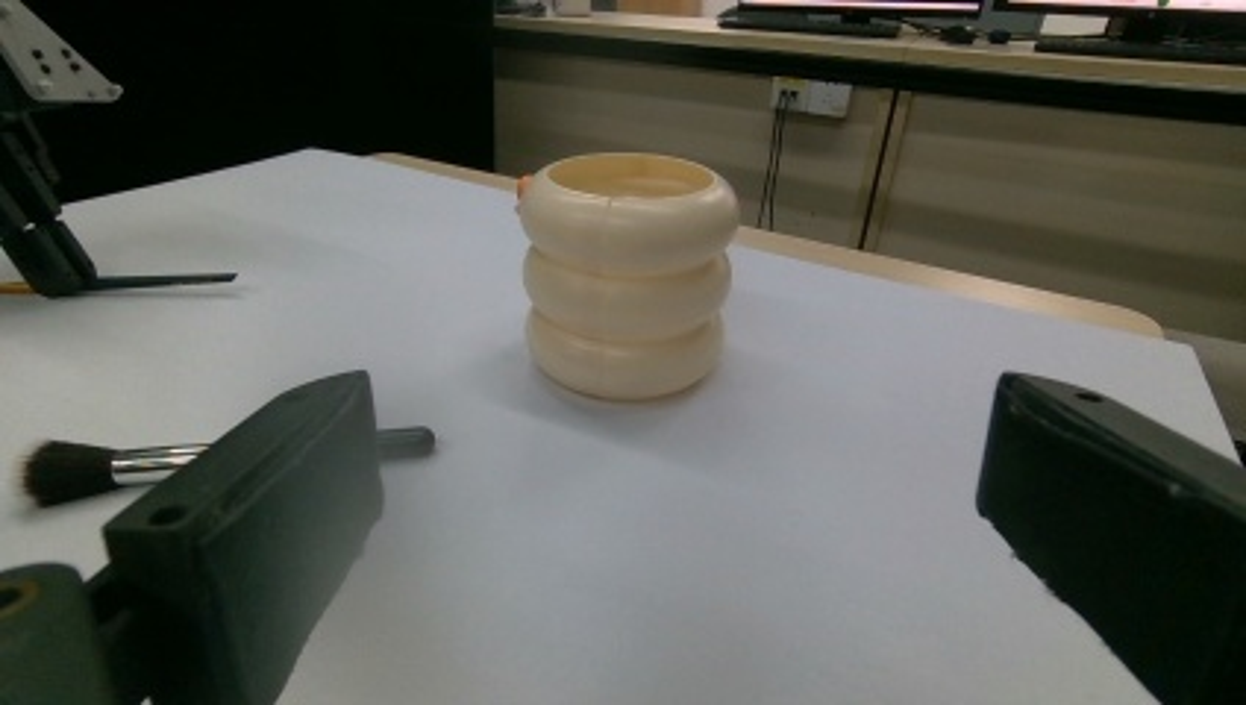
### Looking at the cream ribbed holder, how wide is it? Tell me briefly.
Just about 3.8 inches.

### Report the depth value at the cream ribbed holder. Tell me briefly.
10.3 inches, roughly.

